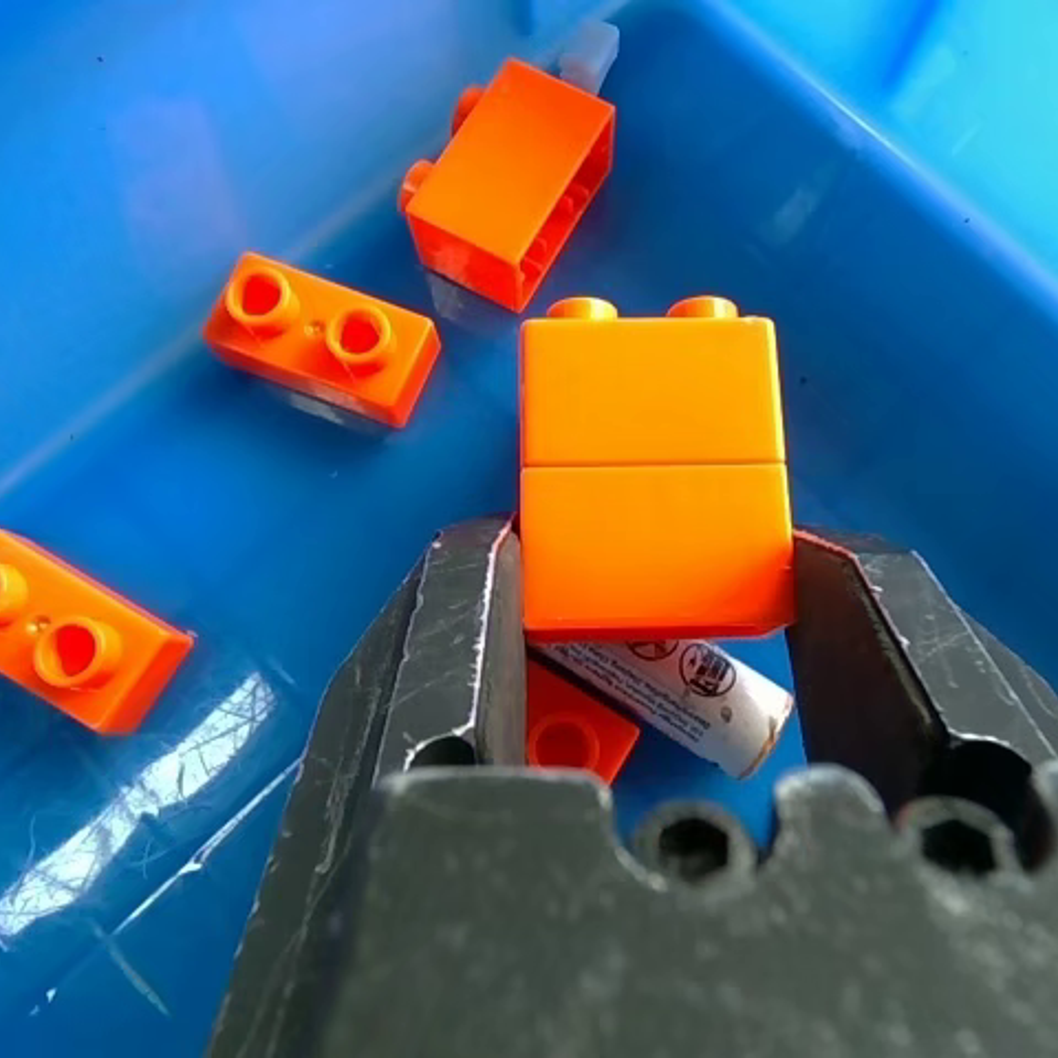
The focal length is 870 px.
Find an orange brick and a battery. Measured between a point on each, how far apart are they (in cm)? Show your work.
Orange brick: at (9, 605), depth ~ 11.1 cm
Battery: at (679, 684), depth ~ 11.6 cm
Difference across the image ~ 8.8 cm
Depth difference = 11.6 - 11.1 = 0.5 cm
Total distance = sqrt(difference across the image**2 + depth difference**2) = sqrt(8.8**2 + 0.5**2) = 8.8 cm
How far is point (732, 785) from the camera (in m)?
0.123
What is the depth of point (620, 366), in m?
0.102
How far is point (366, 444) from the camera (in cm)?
13.4
